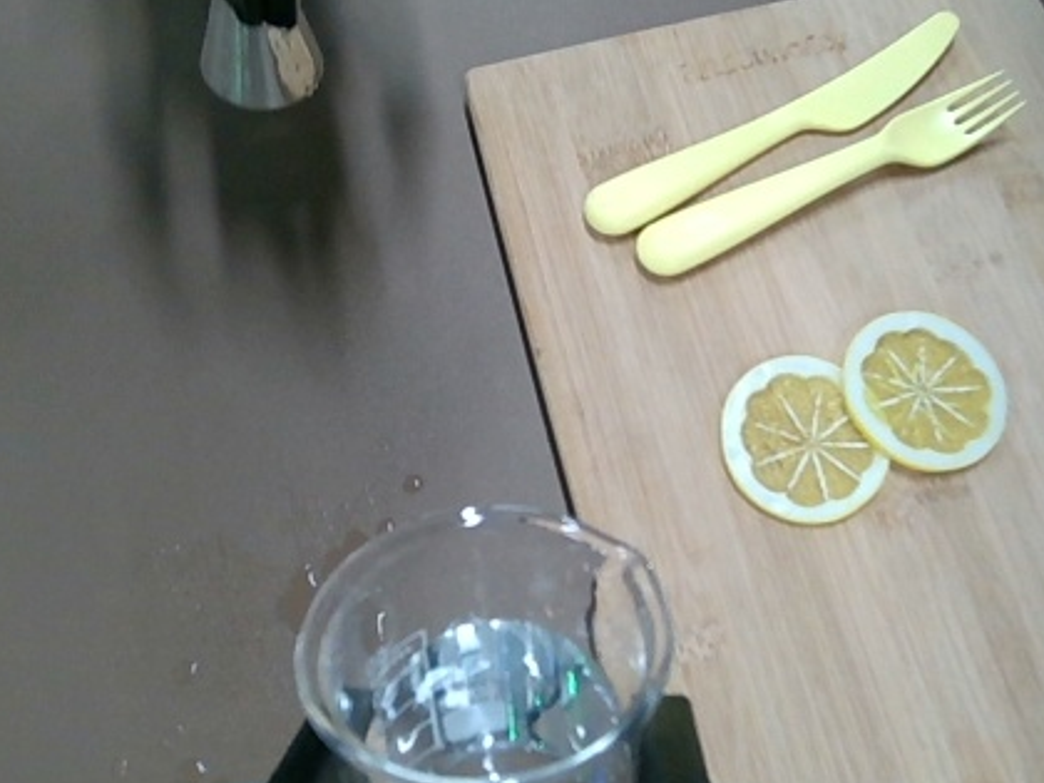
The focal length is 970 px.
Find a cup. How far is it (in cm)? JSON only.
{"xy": [485, 652], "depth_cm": 15.6}
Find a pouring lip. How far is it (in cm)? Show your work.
Position in the image: (326, 709)
Edges: (297, 648), (672, 648)
Size in the image = 672 − 297 = 375 px
Real size ≈ 5.5 cm
Distance from the camera = focal length × real size ÷ size in the image = 970 × 5.5 ÷ 375 = 14.2 cm
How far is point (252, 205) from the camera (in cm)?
38.1
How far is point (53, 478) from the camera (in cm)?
34.4
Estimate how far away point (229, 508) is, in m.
0.339
